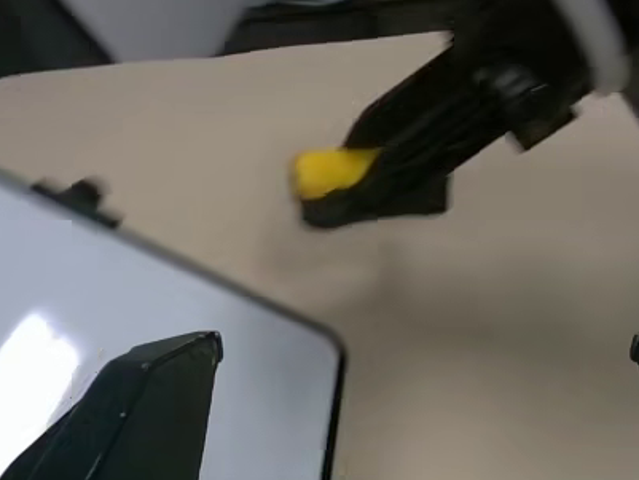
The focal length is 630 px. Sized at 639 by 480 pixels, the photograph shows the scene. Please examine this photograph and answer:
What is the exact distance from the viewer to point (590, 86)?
0.222 meters

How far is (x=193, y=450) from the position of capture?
0.089 metres

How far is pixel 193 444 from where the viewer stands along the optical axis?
0.090 metres

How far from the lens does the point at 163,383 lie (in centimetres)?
7.9

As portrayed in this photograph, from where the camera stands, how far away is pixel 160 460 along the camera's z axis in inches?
2.95

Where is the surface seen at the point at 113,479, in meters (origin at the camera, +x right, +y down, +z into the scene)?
(-0.021, 0.024, 0.064)

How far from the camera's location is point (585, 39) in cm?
21.1

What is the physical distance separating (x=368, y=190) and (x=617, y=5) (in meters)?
0.109

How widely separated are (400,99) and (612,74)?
0.077m

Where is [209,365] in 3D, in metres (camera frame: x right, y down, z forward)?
(-0.017, 0.020, 0.101)

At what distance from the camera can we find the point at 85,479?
60 millimetres

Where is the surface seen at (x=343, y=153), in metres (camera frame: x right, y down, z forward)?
(0.010, -0.035, 0.264)

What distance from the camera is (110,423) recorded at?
0.067 metres

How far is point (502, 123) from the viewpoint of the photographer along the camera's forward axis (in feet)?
0.769
